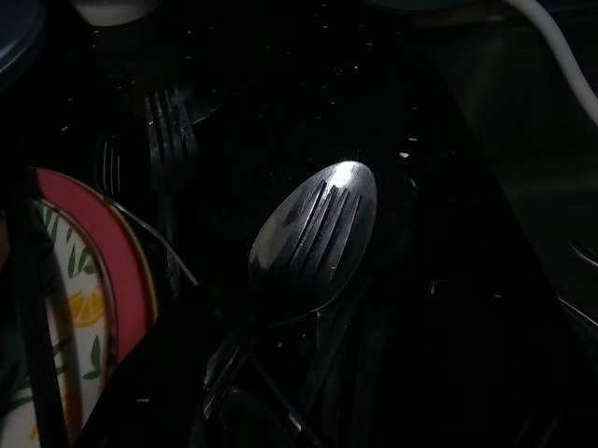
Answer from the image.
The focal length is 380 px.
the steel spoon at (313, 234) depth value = 16 cm
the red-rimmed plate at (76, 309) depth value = 12 cm
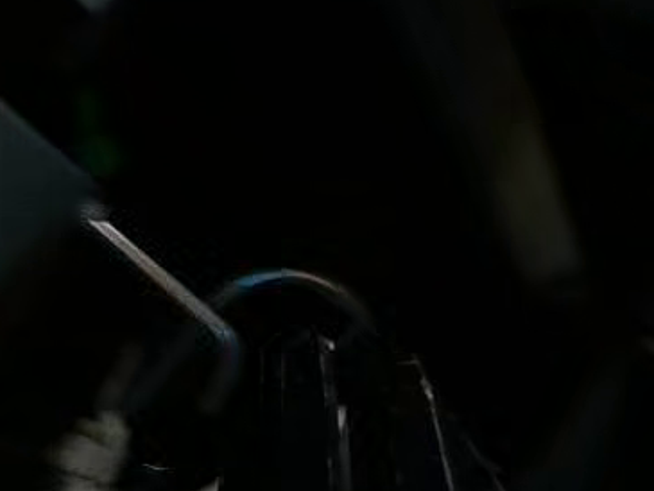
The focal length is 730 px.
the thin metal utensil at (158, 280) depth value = 35 cm
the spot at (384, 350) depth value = 10 cm
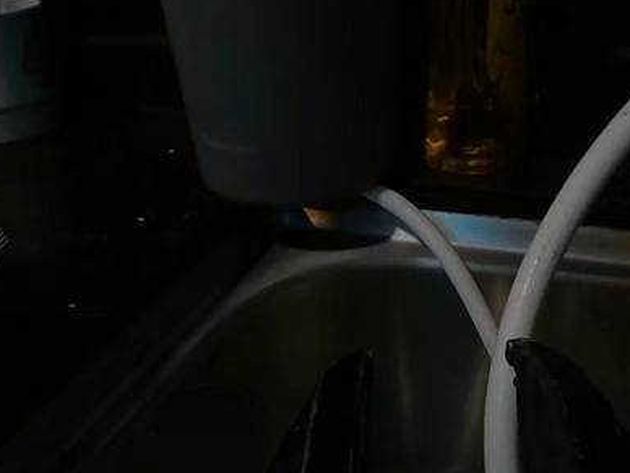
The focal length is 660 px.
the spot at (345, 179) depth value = 34 cm
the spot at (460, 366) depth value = 34 cm
